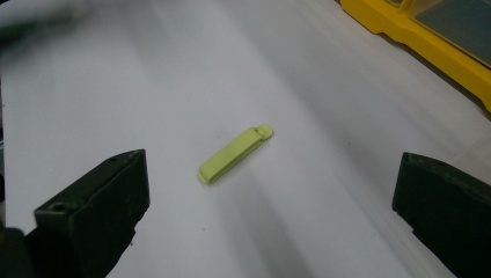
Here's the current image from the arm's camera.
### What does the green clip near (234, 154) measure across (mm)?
15 mm.

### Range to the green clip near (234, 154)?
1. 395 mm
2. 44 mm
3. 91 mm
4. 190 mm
4. 190 mm

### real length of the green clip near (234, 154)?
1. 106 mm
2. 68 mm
2. 68 mm

